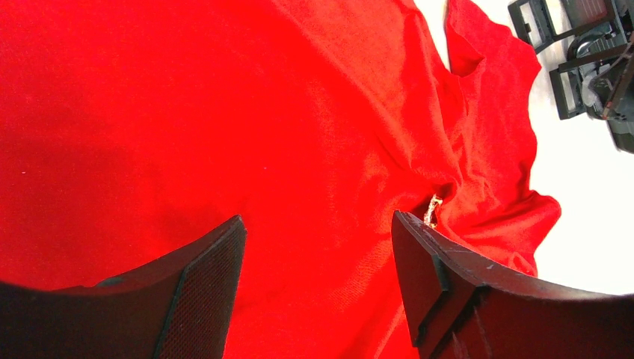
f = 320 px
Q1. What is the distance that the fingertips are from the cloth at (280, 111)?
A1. Approximately 8.9 cm.

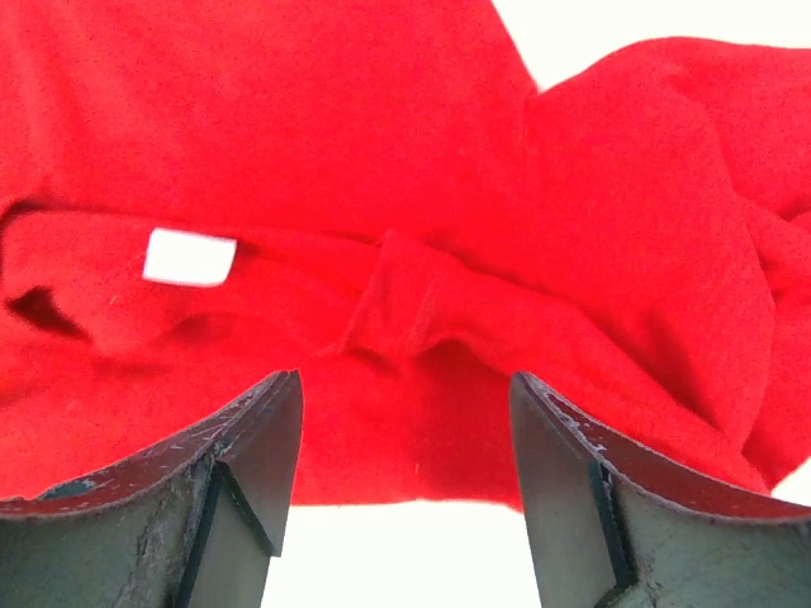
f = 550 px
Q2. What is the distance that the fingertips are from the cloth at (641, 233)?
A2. Approximately 10.4 cm.

